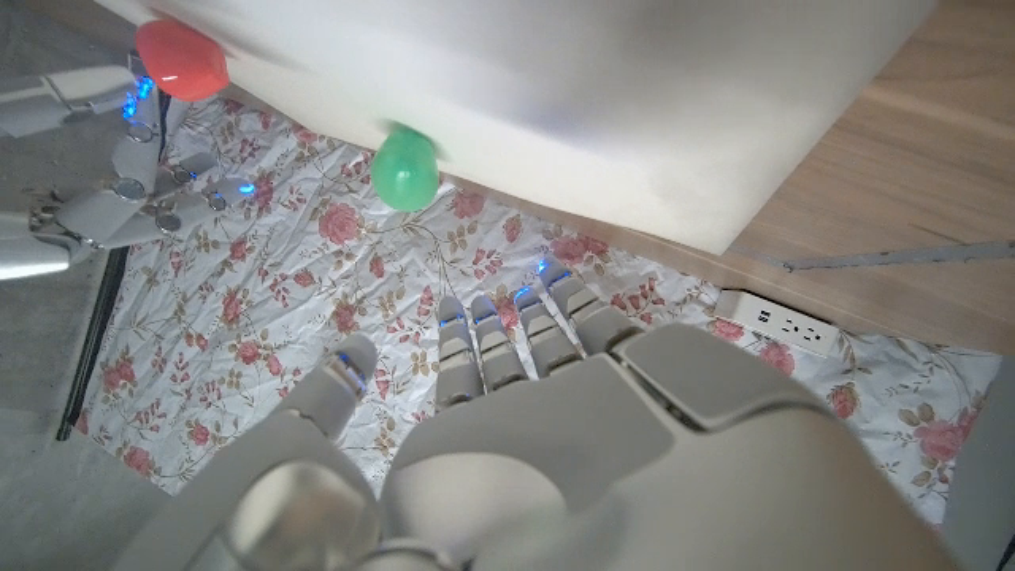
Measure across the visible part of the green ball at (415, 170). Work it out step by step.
True size ≈ 6.3 cm
Edges: (374, 160), (438, 177)
Apparent size = √((438 − 374)² + (177 − 160)²) = 66 px
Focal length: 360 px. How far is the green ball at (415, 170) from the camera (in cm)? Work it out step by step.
Distance from the camera = focal length × true size ÷ apparent size = 360 × 6.3 ÷ 66 = 34.4 cm
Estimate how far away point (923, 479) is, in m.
0.484
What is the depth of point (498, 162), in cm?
32.8
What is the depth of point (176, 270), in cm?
81.0
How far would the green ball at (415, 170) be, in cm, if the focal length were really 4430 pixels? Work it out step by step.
Distance from the camera = focal length × true size ÷ apparent size = 4430 × 6.3 ÷ 66 = 422.9 cm
